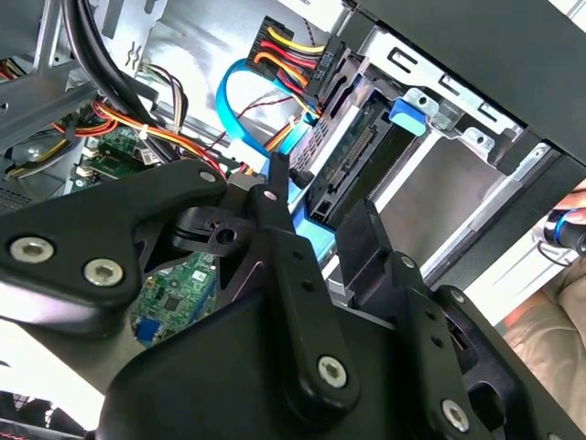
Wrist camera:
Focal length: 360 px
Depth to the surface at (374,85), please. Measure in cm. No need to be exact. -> Roughly 17 cm
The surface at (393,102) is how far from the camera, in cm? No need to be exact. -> Roughly 17 cm
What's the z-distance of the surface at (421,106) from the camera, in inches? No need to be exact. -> Roughly 6 in
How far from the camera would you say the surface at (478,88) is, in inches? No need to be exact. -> Roughly 6 in
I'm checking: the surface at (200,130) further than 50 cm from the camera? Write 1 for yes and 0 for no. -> 0
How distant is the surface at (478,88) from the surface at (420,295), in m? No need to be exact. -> Roughly 0.09 m
